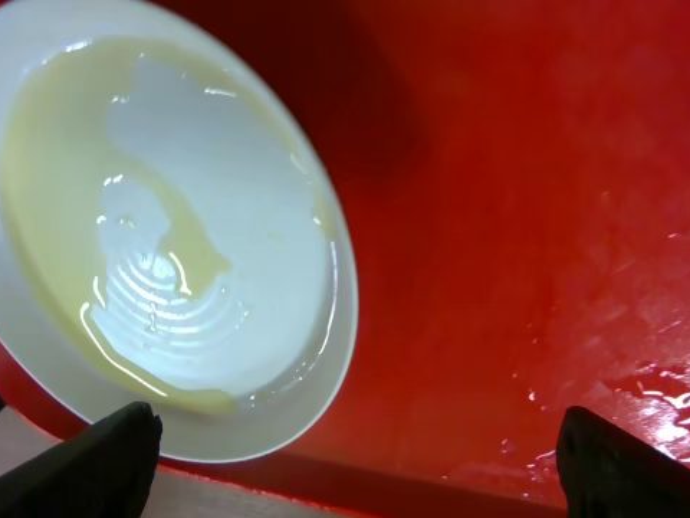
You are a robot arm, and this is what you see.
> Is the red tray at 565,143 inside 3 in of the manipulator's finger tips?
no
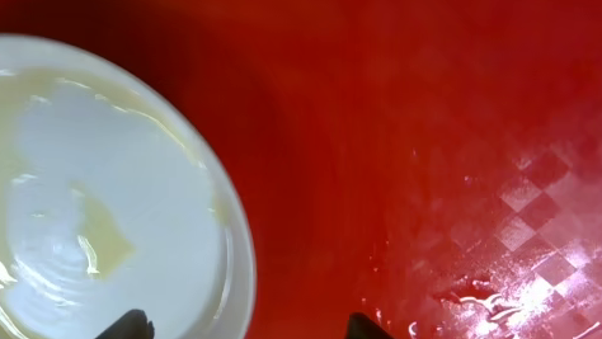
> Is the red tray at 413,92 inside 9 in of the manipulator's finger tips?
yes
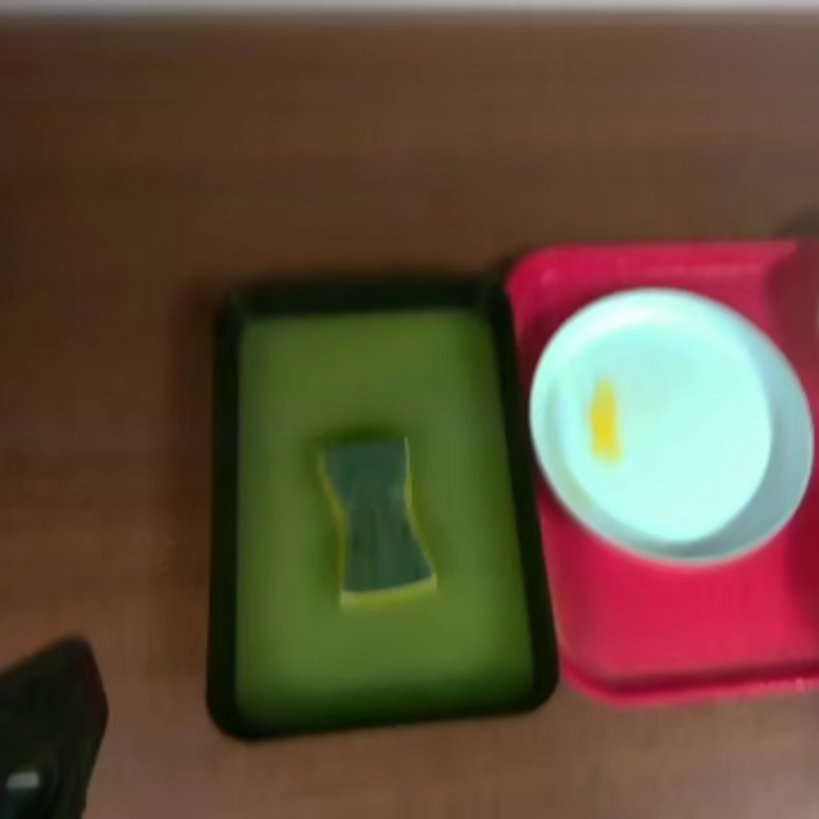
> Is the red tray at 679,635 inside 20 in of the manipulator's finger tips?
yes
